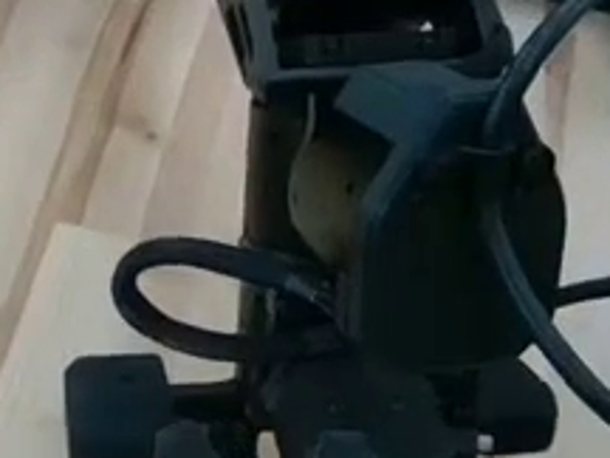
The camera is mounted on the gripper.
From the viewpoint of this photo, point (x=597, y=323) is 0.51 m away.
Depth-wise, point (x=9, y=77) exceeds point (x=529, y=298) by 0.29 m.
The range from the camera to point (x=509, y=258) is 0.24 m.
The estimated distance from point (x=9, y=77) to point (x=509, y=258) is 0.38 m.
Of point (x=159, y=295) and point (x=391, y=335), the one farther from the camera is point (x=159, y=295).
